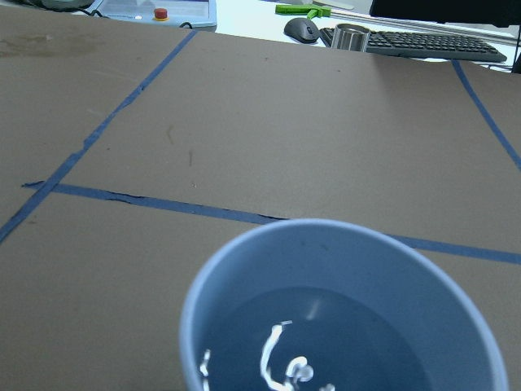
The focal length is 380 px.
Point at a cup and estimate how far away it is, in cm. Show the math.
Pixel: (350, 37)
Edge pixels: (333, 34), (368, 39)
Apparent size = √((368 - 333)² + (39 - 34)²) = 35 px
Actual size ≈ 5.6 cm
Distance from the camera = focal length · actual size / apparent size = 380 · 5.6 / 35 = 60.8 cm
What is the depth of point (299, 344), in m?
0.200
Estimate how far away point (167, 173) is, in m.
0.309
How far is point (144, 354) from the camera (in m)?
0.192
